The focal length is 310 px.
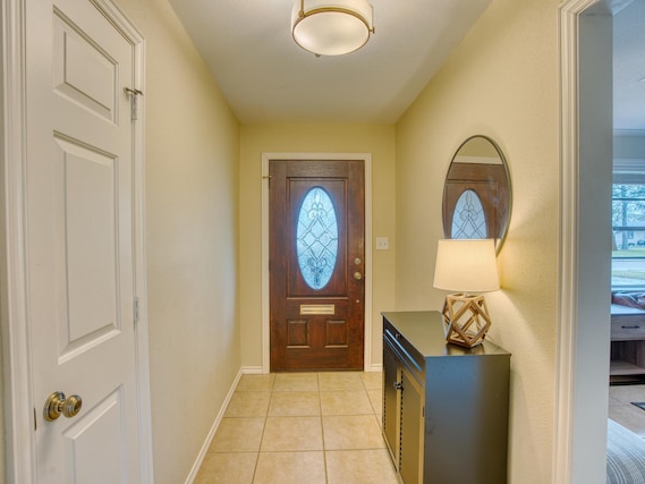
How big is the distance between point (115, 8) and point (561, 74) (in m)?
1.57

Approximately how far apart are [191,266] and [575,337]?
1.76 metres

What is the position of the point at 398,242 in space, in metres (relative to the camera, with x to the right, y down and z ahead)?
(0.73, 0.00, 3.03)

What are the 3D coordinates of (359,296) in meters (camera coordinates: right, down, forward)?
(0.37, 0.54, 3.10)

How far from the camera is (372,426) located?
7.30 ft

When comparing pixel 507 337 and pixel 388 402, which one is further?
pixel 388 402

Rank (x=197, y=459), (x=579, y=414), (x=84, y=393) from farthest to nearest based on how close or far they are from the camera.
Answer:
(x=197, y=459)
(x=579, y=414)
(x=84, y=393)

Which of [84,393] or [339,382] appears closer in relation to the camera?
[84,393]

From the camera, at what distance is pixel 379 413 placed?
7.87 ft

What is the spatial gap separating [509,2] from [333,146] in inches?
71.9

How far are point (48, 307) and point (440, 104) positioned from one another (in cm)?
230

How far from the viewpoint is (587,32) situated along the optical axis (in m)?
1.09

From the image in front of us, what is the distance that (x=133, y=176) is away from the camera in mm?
1160

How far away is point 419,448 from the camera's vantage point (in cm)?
138

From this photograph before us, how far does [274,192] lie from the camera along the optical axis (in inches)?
119

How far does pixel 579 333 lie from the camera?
43.0 inches

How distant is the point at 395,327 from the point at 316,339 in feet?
4.86

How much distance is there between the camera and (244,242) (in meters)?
3.05

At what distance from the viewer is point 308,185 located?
3054 millimetres

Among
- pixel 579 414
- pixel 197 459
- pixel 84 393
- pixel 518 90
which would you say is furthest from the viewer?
pixel 197 459

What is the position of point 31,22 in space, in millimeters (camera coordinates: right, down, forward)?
(-682, -514, 706)

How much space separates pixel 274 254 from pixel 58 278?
2.26 m

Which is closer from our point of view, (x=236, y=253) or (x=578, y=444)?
(x=578, y=444)
